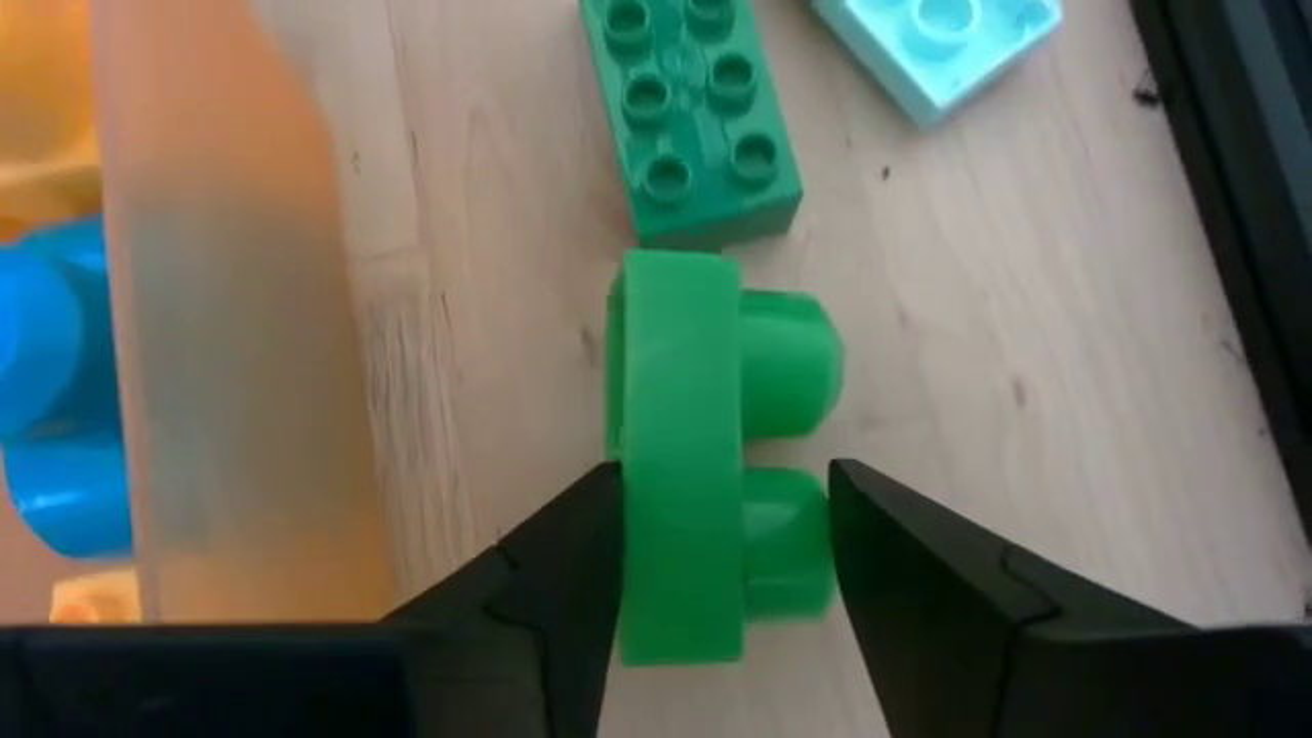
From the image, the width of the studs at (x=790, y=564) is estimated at 1.3 centimeters.
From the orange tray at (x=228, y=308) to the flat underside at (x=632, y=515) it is 6.2 centimeters.
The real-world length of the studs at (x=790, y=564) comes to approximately 2.2 centimeters.
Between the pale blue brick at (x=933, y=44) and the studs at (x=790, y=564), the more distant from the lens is the pale blue brick.
